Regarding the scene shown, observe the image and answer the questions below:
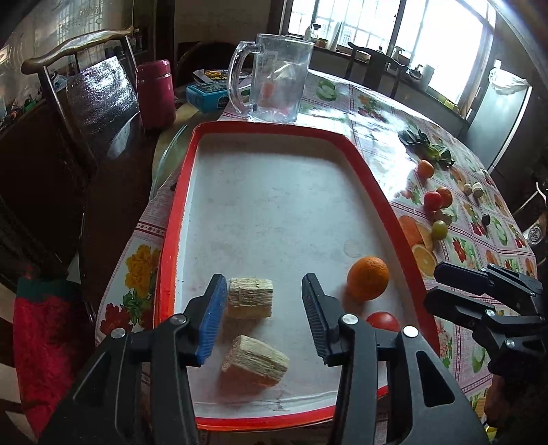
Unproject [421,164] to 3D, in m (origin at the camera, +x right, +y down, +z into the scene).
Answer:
(0.286, -0.109, 0.292)

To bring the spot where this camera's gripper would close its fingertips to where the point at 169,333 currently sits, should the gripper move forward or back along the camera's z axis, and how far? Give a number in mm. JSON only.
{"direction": "back", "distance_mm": 64}

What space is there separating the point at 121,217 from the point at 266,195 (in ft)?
0.582

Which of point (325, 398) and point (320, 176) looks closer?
point (325, 398)

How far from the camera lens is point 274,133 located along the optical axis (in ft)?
0.871

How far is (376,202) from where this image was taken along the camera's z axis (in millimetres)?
211

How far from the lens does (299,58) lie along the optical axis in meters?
0.217

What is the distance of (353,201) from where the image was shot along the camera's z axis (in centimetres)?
22.9

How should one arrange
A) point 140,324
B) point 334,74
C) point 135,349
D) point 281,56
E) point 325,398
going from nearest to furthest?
point 135,349, point 325,398, point 140,324, point 281,56, point 334,74

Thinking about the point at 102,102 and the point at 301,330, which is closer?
the point at 301,330

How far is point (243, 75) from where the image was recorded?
0.372 metres

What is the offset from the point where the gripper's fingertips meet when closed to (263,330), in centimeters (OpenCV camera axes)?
(0.0, 4.1, 0.7)

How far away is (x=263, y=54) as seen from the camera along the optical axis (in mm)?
209

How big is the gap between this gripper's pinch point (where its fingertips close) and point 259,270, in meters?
0.036

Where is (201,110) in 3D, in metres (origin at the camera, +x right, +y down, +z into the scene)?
(-0.110, -0.203, 0.326)

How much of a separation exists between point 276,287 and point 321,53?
1.631 meters

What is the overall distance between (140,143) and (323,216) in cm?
33.1

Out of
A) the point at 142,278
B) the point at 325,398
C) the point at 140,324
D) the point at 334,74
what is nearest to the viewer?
the point at 325,398

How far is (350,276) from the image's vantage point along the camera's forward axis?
0.153 meters

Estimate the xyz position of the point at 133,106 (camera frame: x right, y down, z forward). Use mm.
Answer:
(-415, -378, 503)

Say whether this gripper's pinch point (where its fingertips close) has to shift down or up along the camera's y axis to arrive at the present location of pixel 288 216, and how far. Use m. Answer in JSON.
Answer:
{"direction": "up", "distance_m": 0.042}

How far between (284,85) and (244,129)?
0.297 feet

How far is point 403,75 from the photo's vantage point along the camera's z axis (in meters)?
1.039

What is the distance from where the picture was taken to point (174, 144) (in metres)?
0.270

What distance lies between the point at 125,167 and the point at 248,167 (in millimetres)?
202

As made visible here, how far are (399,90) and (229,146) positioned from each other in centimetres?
162.7

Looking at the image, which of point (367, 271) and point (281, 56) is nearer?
point (367, 271)
